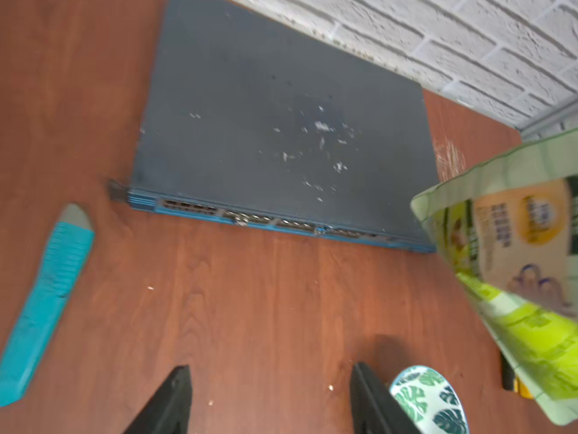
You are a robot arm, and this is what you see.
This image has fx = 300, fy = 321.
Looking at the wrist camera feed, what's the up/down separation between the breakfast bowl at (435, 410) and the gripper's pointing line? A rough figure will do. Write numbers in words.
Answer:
Eleven inches down
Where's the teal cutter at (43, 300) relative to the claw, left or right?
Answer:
Left
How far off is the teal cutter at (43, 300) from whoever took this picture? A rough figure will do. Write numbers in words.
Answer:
Ten inches
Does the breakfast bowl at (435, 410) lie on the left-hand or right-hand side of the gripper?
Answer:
Right
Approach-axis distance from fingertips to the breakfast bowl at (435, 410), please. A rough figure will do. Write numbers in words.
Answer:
Six inches
